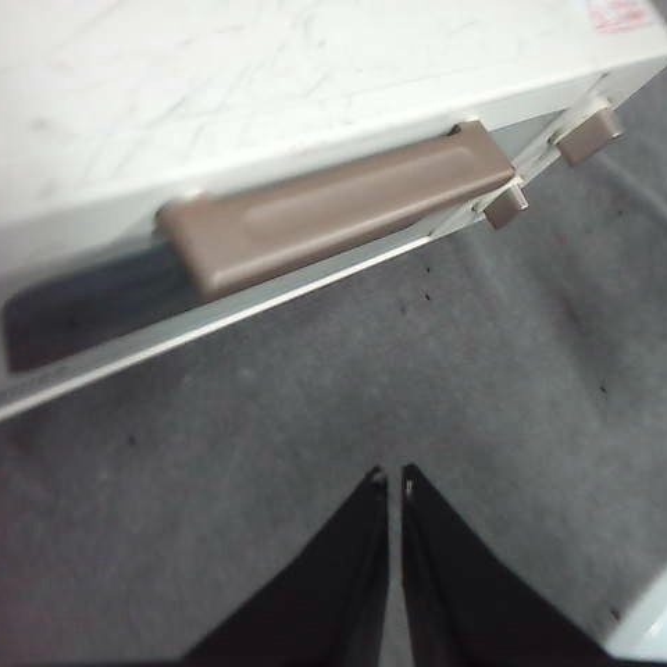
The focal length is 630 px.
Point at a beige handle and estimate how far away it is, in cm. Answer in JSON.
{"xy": [235, 242], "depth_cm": 18.1}
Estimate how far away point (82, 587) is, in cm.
29.9
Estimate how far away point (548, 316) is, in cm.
50.6
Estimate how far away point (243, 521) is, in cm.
34.2
